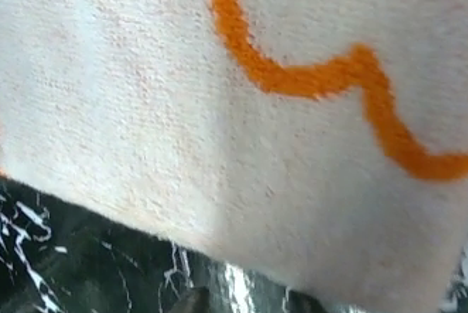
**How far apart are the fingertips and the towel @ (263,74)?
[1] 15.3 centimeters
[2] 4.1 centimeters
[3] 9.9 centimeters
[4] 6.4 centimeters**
[4] 6.4 centimeters

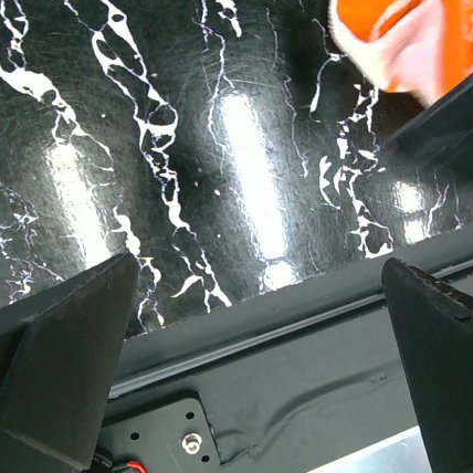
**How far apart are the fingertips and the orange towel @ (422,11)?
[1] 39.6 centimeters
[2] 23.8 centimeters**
[2] 23.8 centimeters

